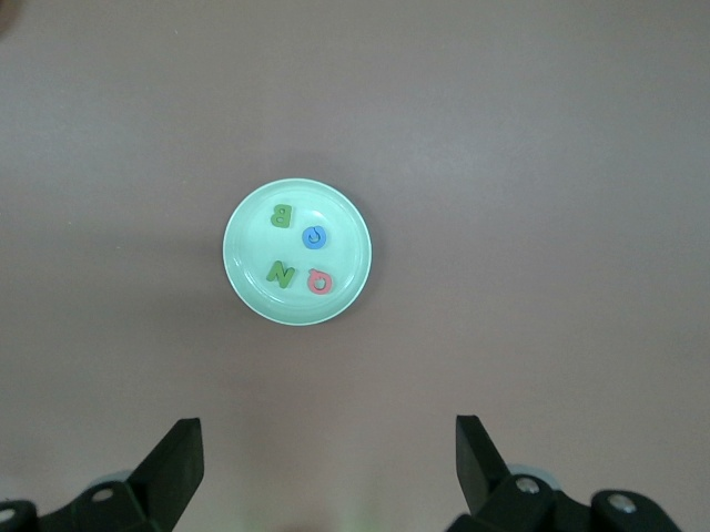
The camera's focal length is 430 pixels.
1. Report the depth value at the green plate at (345, 249). Answer in cm. Roughly is fine.
Approximately 59 centimeters.
2. does point (382, 131) sit further than 20 centimeters away from the lens
Reply YES or NO.
YES.
3. how far is it point (432, 492) to the green plate at (345, 249)
Answer in cm. Roughly is fine.
Approximately 40 centimeters.
4. Measure point (382, 131) to point (357, 442), straight line. Answer in cm. Roughly is fine.
Approximately 45 centimeters.
5. Distance of point (646, 105) from the lens? Answer in cm. Roughly is fine.
Approximately 56 centimeters.
